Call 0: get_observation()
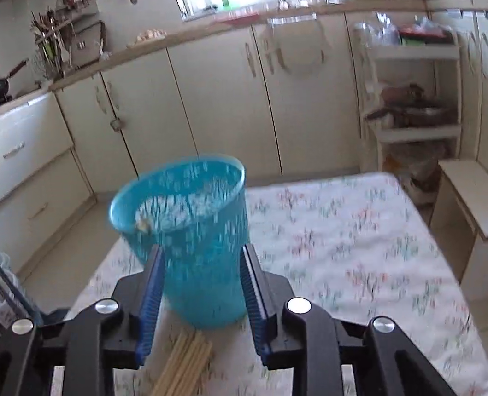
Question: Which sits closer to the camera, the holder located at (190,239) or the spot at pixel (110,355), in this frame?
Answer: the spot at pixel (110,355)

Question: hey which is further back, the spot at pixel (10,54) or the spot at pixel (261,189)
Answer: the spot at pixel (10,54)

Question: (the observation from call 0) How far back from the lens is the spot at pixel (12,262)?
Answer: approx. 0.949 metres

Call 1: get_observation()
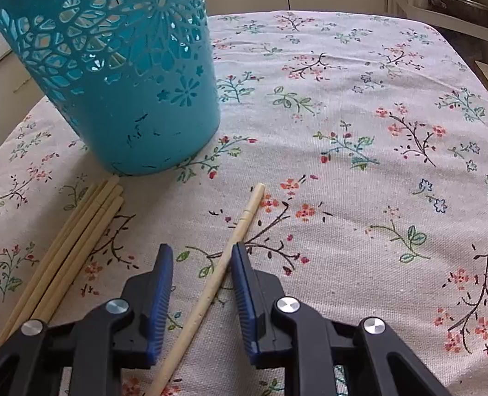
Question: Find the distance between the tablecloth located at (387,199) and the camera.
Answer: approx. 0.138 metres

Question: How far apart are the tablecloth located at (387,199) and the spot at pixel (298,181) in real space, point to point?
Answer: approx. 0.051 metres

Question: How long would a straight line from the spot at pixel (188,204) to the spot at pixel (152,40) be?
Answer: approx. 0.088 metres

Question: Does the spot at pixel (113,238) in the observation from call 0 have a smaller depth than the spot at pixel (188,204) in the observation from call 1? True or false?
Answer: false

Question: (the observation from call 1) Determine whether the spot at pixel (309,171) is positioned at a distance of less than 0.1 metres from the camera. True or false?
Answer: false

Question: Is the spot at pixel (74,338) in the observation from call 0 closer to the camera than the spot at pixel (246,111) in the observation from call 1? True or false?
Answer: true

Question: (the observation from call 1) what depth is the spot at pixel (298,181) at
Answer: approx. 0.154 metres

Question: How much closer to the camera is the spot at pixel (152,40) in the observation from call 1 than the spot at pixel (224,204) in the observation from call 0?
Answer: 0.112 metres

